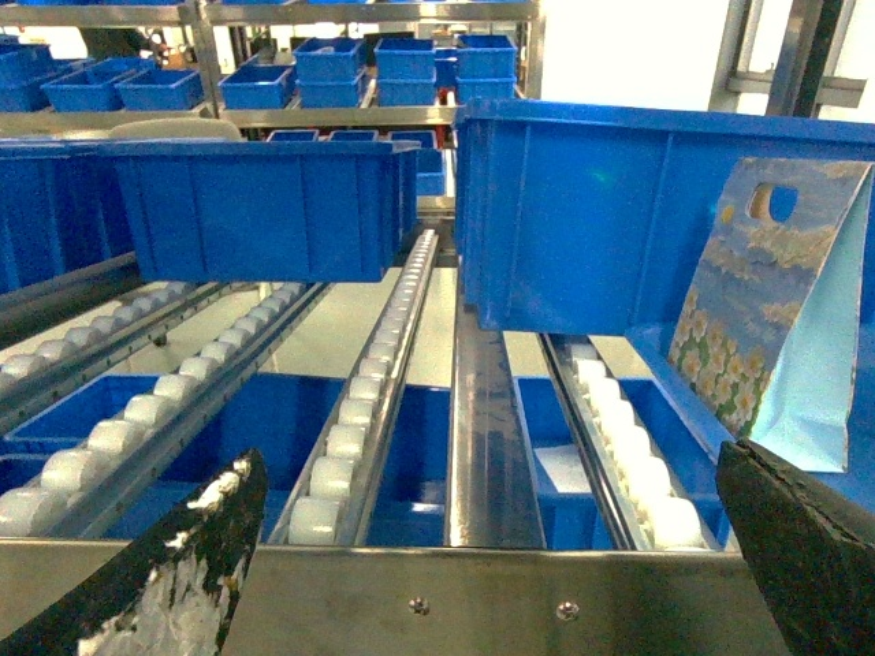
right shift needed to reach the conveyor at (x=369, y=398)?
Nope.

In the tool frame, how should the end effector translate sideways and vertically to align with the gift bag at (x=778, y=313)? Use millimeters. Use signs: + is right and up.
[154, -58]

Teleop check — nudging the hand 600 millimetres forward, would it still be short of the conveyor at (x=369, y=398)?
Nope.

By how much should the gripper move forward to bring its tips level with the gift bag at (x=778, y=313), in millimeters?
166

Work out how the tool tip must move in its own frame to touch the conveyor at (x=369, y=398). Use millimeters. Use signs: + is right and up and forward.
[-67, -171, 248]

